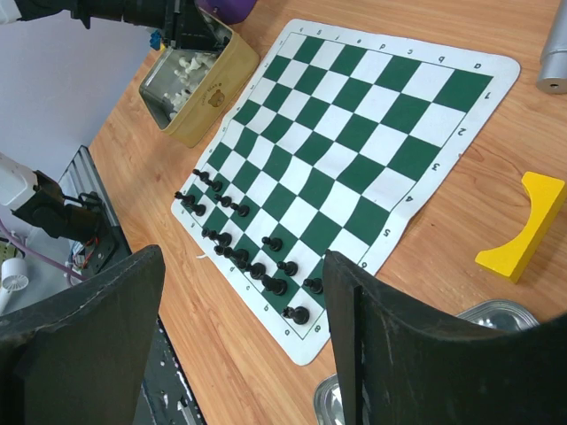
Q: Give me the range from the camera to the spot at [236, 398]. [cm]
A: 39.5 cm.
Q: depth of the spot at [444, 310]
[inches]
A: 12.1 in.
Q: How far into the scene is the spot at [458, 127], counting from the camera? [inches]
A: 13.7 in.
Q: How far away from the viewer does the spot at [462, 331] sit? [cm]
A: 7.0 cm.
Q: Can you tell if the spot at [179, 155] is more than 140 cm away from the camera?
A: No.
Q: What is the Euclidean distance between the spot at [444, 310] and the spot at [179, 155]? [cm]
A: 46.1 cm.
